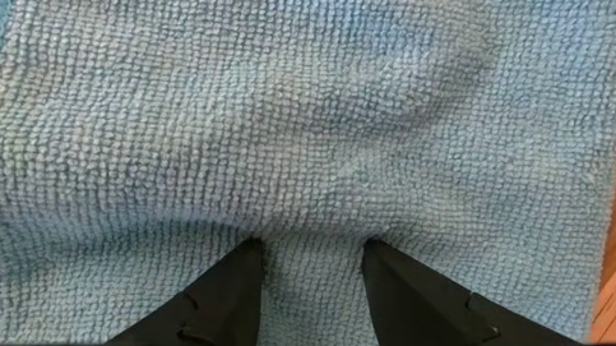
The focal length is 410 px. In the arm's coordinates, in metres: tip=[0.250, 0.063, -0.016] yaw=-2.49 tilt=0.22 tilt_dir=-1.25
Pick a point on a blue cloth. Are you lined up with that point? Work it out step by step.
Blue cloth: at (313, 102)
Where the gripper would land: (319, 260)
Error right in the image ~ -0.003 m
Error up in the image ~ 0.041 m
Image right, in the arm's axes = (cos(yaw), sin(yaw)) = (cos(-2.49), sin(-2.49)) = (-0.795, -0.606)
Image up, in the arm's axes = (-sin(yaw), cos(yaw)) = (0.606, -0.795)
Move = error right * image right + error up * image up = -0.003 * (-0.795, -0.606) + 0.041 * (0.606, -0.795) = (0.027, -0.031) m
Target = tip + move = (0.250, 0.063) + (0.027, -0.031) = (0.277, 0.032) m
Distance to move = sqrt(0.027**2 + (-0.031)**2) = 0.041 m
Lined up (within 0.02 m)? 0.041 >= 0.02, so no
